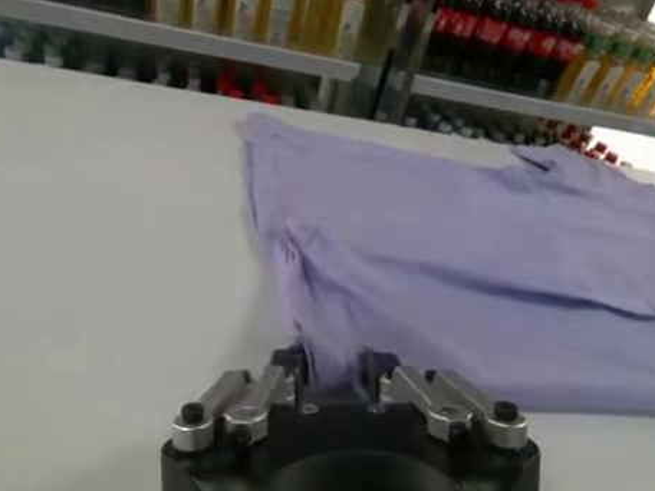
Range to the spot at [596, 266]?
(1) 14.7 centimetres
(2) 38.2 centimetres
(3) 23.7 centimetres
(2)
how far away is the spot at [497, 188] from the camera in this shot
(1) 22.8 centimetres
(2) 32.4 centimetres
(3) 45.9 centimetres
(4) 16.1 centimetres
(3)
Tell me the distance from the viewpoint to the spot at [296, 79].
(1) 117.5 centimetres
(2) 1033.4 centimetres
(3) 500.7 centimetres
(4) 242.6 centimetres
(1)
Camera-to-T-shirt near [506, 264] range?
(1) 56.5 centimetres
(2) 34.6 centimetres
(2)
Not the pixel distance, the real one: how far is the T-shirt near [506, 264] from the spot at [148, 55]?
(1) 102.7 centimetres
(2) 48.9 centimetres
(1)
